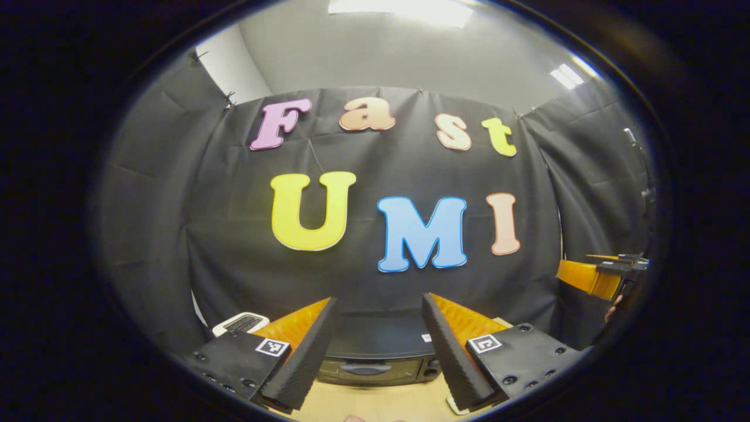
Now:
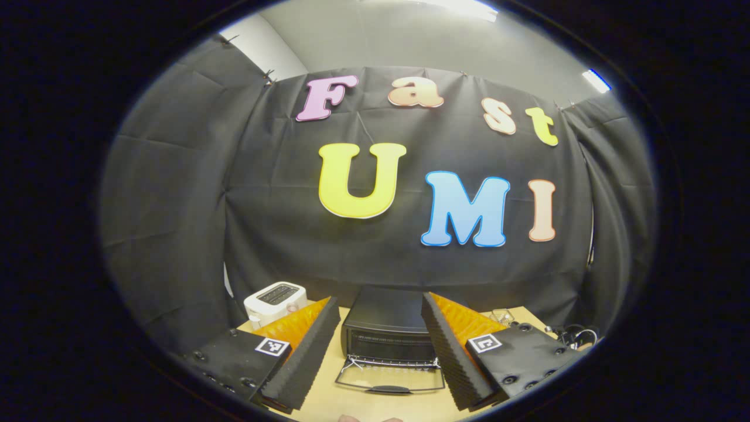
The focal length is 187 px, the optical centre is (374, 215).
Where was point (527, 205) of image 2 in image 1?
[486, 221]
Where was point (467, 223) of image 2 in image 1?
[424, 247]
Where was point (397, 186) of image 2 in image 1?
[348, 215]
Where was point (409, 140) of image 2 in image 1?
[360, 166]
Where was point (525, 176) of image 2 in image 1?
[483, 192]
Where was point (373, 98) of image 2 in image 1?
[325, 123]
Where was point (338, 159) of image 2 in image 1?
[289, 191]
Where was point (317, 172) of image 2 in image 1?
[270, 204]
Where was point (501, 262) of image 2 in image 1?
[465, 280]
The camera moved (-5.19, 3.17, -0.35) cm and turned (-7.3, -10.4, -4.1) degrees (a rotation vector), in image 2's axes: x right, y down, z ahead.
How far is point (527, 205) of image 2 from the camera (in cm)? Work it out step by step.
Match in image 1: (486, 221)
Lens distortion: too large to triangulate
Estimated depth ≈ 61.5 cm
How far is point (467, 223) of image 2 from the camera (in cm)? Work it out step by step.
Match in image 1: (424, 247)
Lens distortion: too large to triangulate
Estimated depth ≈ 65.7 cm
